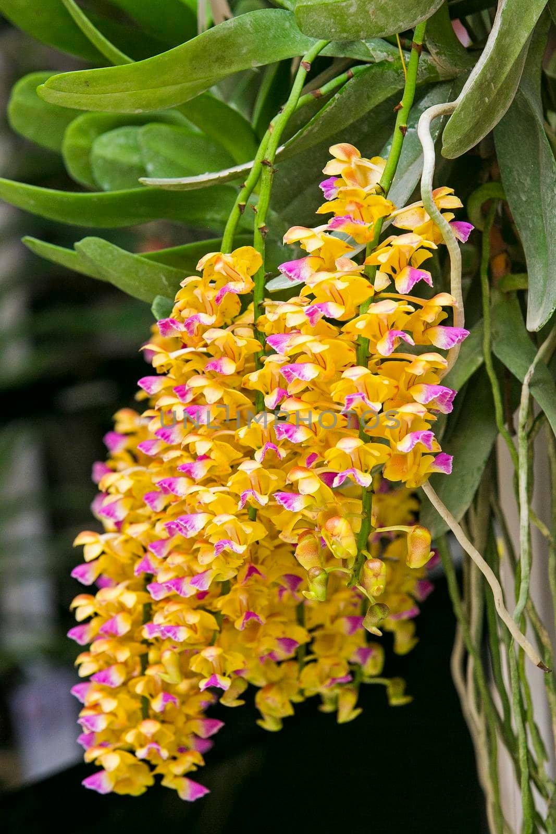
| the orchid flower cluster size along longest axis | 24.5 cm |
| the orchid flower cluster at <265, 494>–the green leaf at <187, 66> distance | 15.6 cm |
| the orchid flower cluster span across | 12.4 cm |
| width of the green leaf at <187, 66> | 3.4 cm |
| distance the hanging root at <486, 575> to the green stem at <392, 165> | 14.3 cm |
| the hanging root at <486, 575> est. width | 0.3 cm |
